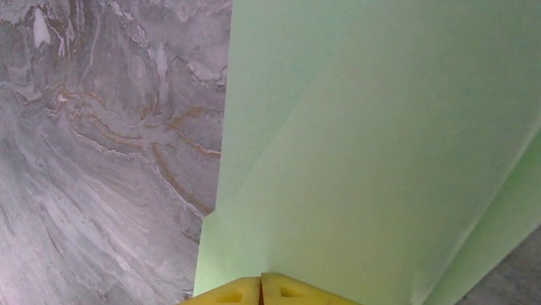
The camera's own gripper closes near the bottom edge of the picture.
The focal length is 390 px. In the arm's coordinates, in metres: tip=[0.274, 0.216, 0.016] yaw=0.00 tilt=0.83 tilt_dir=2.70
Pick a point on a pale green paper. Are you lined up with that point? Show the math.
Pale green paper: at (404, 136)
Spot straight below the gripper: (270, 290)
Error right in the image ≈ 0.034 m
Error up in the image ≈ 0.039 m
Image right, in the arm's axes = (cos(yaw), sin(yaw)) = (cos(0.00), sin(0.00)) = (1.000, 0.000)
Image up, in the arm's axes = (-sin(yaw), cos(yaw)) = (0.000, 1.000)
Move = error right × image right + error up × image up = 0.034 × (1.000, 0.000) + 0.039 × (0.000, 1.000) = (0.034, 0.039) m
New position = tip + move = (0.274, 0.216) + (0.034, 0.039) = (0.308, 0.255) m
Length of the move = √(0.034² + 0.039²) = 0.052 m
Lined up (within 0.02 m)? 0.052 ≥ 0.02, so no
